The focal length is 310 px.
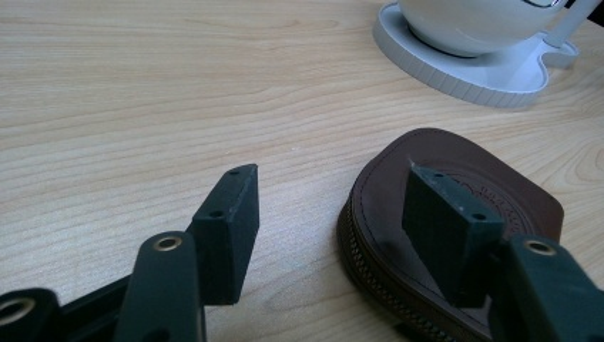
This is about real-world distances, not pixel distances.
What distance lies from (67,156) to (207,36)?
137 millimetres

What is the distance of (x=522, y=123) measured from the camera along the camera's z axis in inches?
9.76

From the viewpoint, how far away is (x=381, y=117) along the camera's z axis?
0.21 metres

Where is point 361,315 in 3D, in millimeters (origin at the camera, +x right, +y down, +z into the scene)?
(23, 57, 123)

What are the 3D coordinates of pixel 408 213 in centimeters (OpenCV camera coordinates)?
(3.6, 1.4, 10.6)

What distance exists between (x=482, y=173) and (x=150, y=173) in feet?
0.53

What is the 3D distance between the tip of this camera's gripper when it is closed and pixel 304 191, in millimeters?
45

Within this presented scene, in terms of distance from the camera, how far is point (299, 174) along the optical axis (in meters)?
0.16

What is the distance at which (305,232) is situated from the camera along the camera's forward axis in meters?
0.14

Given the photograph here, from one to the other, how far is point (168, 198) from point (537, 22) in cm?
28.6

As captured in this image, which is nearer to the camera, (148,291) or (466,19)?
(148,291)

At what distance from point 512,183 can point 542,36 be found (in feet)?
1.04

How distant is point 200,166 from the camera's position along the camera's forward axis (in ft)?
0.50

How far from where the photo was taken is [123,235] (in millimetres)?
123

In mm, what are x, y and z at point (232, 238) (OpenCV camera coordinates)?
(-16, 16, 73)

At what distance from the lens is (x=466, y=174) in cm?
15.0

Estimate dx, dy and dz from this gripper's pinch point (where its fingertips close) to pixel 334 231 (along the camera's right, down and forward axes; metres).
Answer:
(0.005, 0.021, 0.032)

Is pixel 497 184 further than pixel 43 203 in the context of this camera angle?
Yes

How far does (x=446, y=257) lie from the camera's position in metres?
0.08

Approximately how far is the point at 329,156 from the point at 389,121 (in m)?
0.06

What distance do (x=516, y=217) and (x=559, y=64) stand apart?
313 mm

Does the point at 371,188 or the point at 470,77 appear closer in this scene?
the point at 371,188

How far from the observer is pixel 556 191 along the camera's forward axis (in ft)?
0.66

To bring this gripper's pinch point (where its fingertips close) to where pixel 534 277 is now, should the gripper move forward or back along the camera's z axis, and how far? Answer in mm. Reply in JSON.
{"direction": "back", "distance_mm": 58}

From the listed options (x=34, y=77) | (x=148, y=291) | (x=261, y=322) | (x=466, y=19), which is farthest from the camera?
(x=466, y=19)

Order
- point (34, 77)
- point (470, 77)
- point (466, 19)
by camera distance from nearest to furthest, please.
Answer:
point (34, 77) → point (466, 19) → point (470, 77)

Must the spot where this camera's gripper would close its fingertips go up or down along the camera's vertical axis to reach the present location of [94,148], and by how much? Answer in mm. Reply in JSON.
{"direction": "up", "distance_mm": 18}
